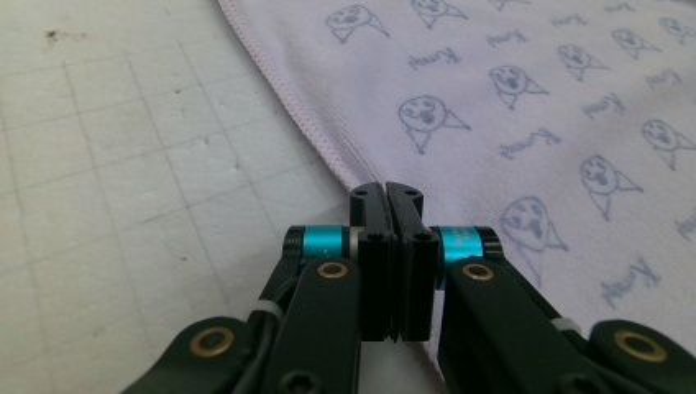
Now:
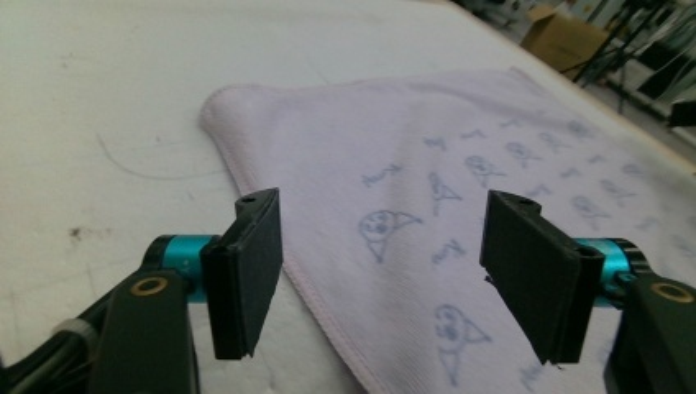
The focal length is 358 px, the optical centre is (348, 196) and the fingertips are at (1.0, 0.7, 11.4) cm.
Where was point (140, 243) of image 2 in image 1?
[113, 47]
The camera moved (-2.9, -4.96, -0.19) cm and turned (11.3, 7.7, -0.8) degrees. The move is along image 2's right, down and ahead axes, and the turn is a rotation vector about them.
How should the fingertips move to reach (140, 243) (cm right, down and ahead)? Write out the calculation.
In image 1: (113, 47)
Lens distortion: small
Corrected for the turn = (113, 47) rotated by (-11.3, -7.7, 0.8) degrees = (57, 110)
Parallax in y = 110 - 243 = -133 px
Pixels from centre = 110 - 196 = -86 px
Depth = (focal length * move down - pixels from centre * move ahead) / parallax = (358 * (-4.96) - (-86) * (-0.19)) / (-133) = (-1775.68 - 16.34) / (-133) = -1792.02 / (-133) = 13.5 cm
Right of the camera = (x - centre x) * depth / focal length = (140 - 348) * 13.5 / 358 = -7.8 cm
Down from the camera = (y - centre y) * depth / focal length = (243 - 196) * 13.5 / 358 = 1.8 cm
Offset = (right, down, depth) - fingertips = (-7.8, 1.8, 13.5) - (1.0, 0.7, 11.4) = (-8.8, 1.1, 2.1) cm
Would the fingertips close on that exact spot? no
